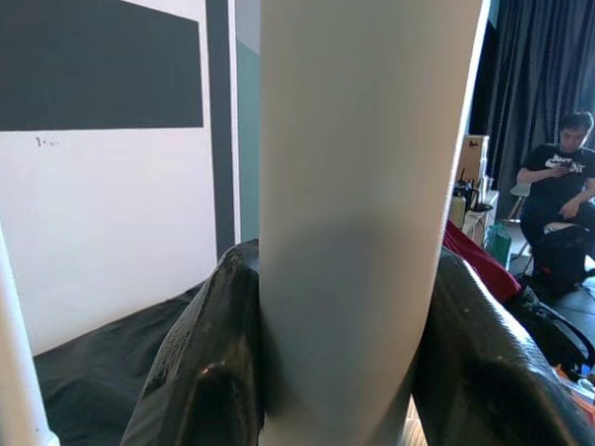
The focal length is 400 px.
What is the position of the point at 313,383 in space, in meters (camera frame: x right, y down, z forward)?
(0.003, 0.027, 0.066)

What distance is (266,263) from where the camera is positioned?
65mm

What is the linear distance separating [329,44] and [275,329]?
4.5 centimetres

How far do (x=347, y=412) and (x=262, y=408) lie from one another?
15 mm

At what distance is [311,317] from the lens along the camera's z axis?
0.203ft

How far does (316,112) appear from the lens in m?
0.057

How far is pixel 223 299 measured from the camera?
0.066 m

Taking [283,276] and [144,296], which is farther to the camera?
[144,296]

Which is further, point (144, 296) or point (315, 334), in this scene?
point (144, 296)

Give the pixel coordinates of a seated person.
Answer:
(566, 211)

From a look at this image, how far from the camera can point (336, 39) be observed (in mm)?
55

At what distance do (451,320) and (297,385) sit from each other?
0.028 m

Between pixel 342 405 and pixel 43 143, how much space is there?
0.739 meters

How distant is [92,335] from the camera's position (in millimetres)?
729

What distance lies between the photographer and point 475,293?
66 mm

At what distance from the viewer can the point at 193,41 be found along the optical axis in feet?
2.864

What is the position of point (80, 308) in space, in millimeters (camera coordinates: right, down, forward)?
(-408, 162, 741)
